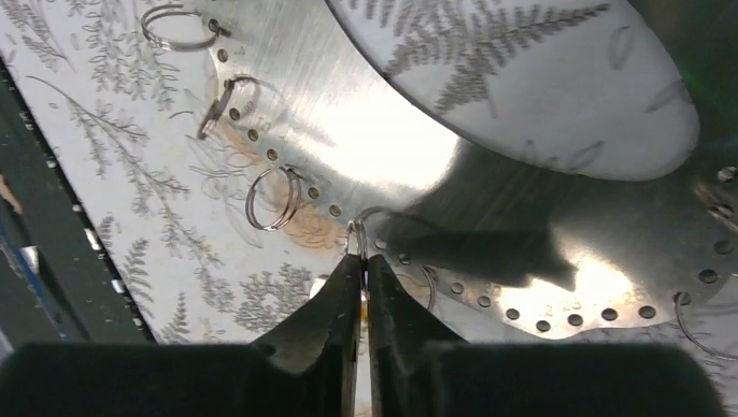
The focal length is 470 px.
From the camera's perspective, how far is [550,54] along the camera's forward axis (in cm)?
12.0

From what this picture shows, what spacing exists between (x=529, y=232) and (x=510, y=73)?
1.83 inches

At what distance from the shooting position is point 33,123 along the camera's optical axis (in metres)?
0.203

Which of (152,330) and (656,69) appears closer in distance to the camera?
(656,69)

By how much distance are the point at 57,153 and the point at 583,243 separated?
0.705ft

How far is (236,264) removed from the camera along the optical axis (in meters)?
0.190

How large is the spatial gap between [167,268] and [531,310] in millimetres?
153

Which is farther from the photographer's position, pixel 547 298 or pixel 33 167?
pixel 33 167

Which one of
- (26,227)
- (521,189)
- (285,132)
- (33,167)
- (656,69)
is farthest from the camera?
(26,227)

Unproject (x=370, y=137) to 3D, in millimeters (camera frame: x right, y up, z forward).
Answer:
(0, 22, 146)

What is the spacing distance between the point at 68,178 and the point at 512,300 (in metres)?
0.196

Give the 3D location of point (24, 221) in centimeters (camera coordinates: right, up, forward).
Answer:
(-17.5, -0.7, 23.3)

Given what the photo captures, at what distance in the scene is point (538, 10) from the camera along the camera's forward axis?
0.385 feet

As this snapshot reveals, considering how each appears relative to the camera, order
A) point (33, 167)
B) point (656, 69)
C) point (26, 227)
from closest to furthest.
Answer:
point (656, 69), point (33, 167), point (26, 227)

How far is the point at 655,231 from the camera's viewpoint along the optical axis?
125mm

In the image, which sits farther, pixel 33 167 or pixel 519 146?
pixel 33 167

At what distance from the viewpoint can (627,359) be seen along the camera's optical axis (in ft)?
0.108

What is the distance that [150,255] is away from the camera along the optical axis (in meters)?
0.207

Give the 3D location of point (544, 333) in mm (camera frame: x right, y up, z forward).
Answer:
(56, -40, 148)

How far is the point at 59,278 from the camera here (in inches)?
9.49

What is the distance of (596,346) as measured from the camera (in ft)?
0.112

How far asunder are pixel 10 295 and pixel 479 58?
11.05 inches

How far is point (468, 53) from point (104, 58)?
13.7 centimetres
